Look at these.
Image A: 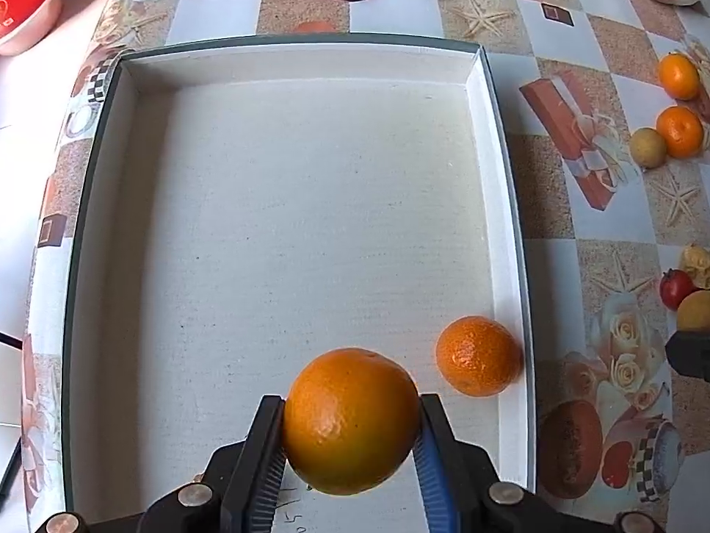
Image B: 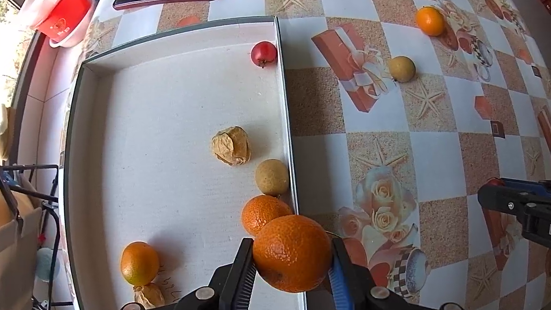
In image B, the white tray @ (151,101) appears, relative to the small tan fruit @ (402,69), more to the left.
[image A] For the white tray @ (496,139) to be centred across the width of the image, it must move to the left.
